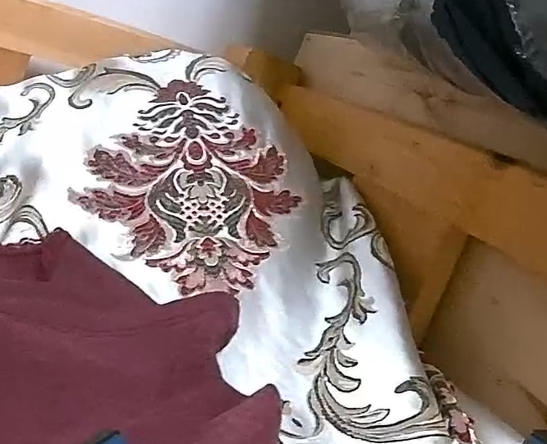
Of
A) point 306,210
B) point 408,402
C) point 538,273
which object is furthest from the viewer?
point 306,210

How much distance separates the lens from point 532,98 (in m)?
0.287

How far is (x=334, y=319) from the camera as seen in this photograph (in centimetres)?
37.0

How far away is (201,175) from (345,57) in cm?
25.9

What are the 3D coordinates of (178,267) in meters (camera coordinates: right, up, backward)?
(-0.057, -0.027, -0.365)

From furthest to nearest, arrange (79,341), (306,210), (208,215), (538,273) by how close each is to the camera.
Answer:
(306,210), (208,215), (538,273), (79,341)

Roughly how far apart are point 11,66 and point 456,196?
42.6 centimetres

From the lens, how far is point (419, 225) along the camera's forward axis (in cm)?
41.0

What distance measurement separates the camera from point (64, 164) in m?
0.384

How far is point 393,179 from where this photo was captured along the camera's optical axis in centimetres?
44.3

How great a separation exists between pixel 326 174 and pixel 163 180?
0.175 m

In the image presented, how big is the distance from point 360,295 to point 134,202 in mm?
154

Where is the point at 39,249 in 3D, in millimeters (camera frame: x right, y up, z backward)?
(-126, -13, -311)

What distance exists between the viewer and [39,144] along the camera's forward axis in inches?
16.13

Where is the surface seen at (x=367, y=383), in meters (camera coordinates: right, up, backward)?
(0.049, -0.084, -0.307)

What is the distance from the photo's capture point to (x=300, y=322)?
369 mm

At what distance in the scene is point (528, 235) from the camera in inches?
13.08

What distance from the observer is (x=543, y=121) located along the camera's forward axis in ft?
0.955

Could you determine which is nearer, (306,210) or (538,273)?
(538,273)

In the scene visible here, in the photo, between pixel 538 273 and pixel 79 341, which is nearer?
pixel 79 341

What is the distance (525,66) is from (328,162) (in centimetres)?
26.1

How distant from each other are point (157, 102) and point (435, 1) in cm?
21.9
